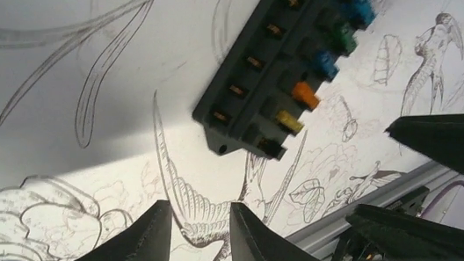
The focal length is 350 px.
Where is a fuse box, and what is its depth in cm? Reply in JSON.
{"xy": [303, 24], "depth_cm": 15.5}
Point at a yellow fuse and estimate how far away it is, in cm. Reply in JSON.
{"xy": [284, 117], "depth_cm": 16.4}
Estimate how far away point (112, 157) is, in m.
0.160
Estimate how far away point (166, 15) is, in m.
0.141
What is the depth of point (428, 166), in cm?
46.2
